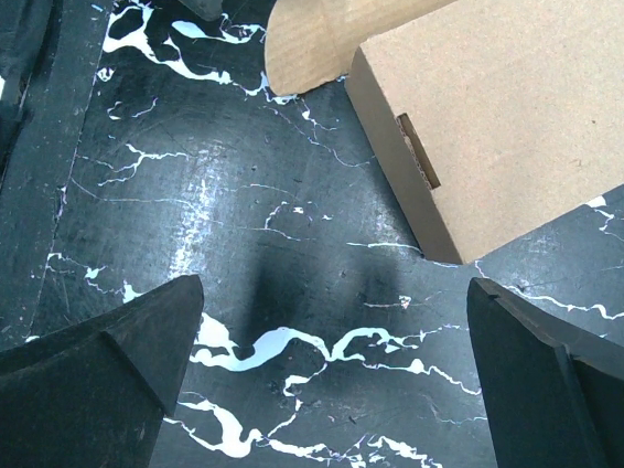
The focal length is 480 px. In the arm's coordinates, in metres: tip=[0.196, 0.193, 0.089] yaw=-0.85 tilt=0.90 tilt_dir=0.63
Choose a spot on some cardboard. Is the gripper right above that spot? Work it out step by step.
Cardboard: pixel (573, 74)
Where the gripper would land: (318, 273)
Gap right in the picture: about 0.096 m
Gap up in the picture: about 0.078 m
Picture right, in the arm's axes = (cos(yaw), sin(yaw)) = (cos(-0.85), sin(-0.85)) = (0.660, -0.751)
Picture up, in the arm's axes = (-sin(yaw), cos(yaw)) = (0.751, 0.660)
Move = gap right * picture right + gap up * picture up = 0.096 * (0.660, -0.751) + 0.078 * (0.751, 0.660) = (0.122, -0.021) m
New position = tip + move = (0.196, 0.193) + (0.122, -0.021) = (0.318, 0.172) m
Length of the move = sqrt(0.122^2 + (-0.021)^2) = 0.124 m
Lined up (within 0.02 m)? 0.124 >= 0.02, so no
